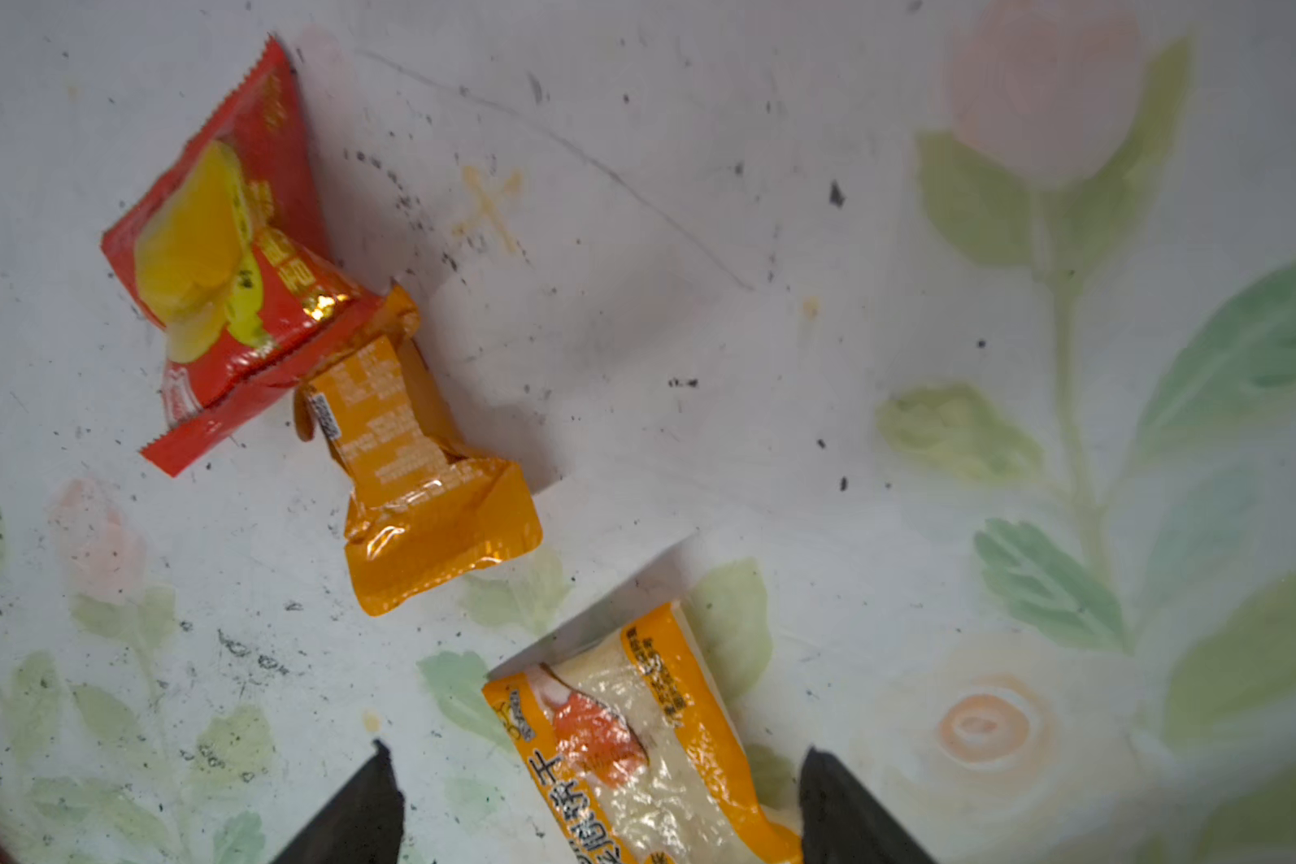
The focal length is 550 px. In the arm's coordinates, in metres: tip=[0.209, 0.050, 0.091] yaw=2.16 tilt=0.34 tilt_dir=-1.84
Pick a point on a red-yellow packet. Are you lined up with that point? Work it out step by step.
Red-yellow packet: pixel (617, 724)
Spot straight below the gripper: (645, 612)
Offset right in the picture: about -0.008 m
Offset up in the picture: about -0.035 m
Picture right, in the arm's axes = (cos(yaw), sin(yaw)) = (cos(2.16), sin(2.16)) = (-0.556, 0.831)
Picture up, in the arm's axes = (-sin(yaw), cos(yaw)) = (-0.831, -0.556)
Move = offset right * picture right + offset up * picture up = -0.008 * (-0.556, 0.831) + (-0.035) * (-0.831, -0.556) = (0.034, 0.013) m
Goal = tip + move = (0.209, 0.050) + (0.034, 0.013) = (0.243, 0.063) m
Distance to move = sqrt(0.034^2 + 0.013^2) = 0.036 m
Lined up (within 0.02 m)? 0.036 >= 0.02, so no
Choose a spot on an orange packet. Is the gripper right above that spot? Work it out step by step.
Orange packet: pixel (444, 514)
Spot straight below the gripper: (645, 612)
Offset right in the picture: about -0.062 m
Offset up in the picture: about 0.023 m
Picture right, in the arm's axes = (cos(yaw), sin(yaw)) = (cos(2.16), sin(2.16)) = (-0.556, 0.831)
Picture up, in the arm's axes = (-sin(yaw), cos(yaw)) = (-0.831, -0.556)
Move = offset right * picture right + offset up * picture up = -0.062 * (-0.556, 0.831) + 0.023 * (-0.831, -0.556) = (0.015, -0.064) m
Goal = tip + move = (0.209, 0.050) + (0.015, -0.064) = (0.224, -0.014) m
Distance to move = sqrt(0.015^2 + (-0.064)^2) = 0.066 m
Lined up (within 0.02 m)? 0.066 >= 0.02, so no
